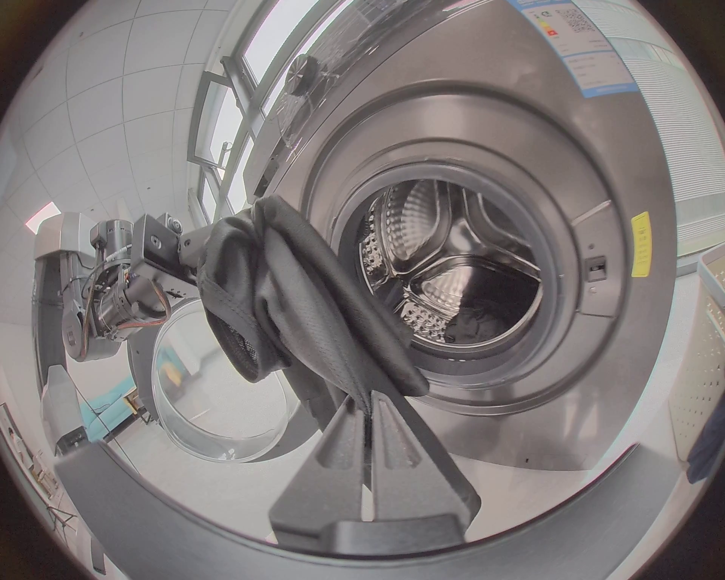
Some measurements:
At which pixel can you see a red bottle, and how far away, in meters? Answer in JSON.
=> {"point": null, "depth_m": null}
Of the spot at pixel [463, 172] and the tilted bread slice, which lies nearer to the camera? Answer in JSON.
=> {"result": null}
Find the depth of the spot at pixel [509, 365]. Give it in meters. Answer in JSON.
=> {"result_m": 0.200}
